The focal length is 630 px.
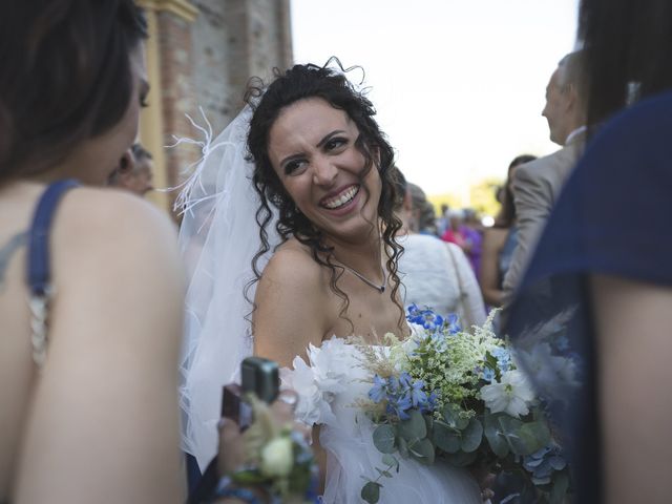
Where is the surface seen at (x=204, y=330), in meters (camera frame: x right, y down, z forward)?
(-0.54, 0.32, 2.56)

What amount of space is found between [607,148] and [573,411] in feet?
1.35

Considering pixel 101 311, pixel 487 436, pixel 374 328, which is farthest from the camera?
pixel 374 328

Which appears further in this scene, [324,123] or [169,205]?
[169,205]

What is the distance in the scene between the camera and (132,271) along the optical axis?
87 centimetres

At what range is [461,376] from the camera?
205cm

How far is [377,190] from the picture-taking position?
259 centimetres

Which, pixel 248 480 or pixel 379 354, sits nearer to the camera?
pixel 248 480

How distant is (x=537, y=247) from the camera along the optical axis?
957mm

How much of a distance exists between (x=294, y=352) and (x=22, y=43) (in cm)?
140

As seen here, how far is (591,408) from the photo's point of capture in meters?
0.95

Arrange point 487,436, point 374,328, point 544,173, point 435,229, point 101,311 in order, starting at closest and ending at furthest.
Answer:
point 101,311
point 487,436
point 374,328
point 544,173
point 435,229

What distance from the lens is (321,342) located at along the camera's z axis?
2.23 m

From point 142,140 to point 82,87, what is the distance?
6.23 meters

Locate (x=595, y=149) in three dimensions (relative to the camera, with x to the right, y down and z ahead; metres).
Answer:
(0.37, -0.14, 0.89)

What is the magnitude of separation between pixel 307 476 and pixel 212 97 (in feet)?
24.3

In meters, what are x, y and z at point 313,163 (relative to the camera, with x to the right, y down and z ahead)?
(-0.09, -0.34, 2.42)

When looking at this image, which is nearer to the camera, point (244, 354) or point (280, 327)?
point (280, 327)

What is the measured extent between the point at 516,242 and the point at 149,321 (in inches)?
173

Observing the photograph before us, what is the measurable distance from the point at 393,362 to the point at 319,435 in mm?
381

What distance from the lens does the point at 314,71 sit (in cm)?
259

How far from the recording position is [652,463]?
829 mm

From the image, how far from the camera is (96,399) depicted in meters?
0.81
